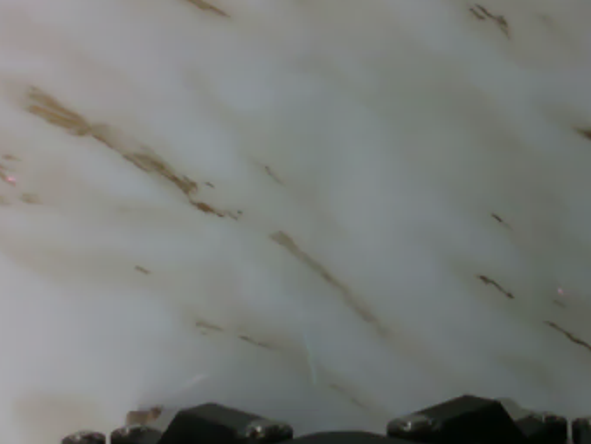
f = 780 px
point (255, 165) camera distance ... 42.3 cm
distance from camera to point (463, 217) ... 41.8 cm
point (397, 340) depth value ... 42.2 cm
depth at point (12, 285) ... 43.2 cm
point (96, 184) depth estimate ... 42.8 cm
est. distance point (12, 285) to point (146, 240) ... 7.4 cm
measured depth of point (146, 240) ... 42.8 cm
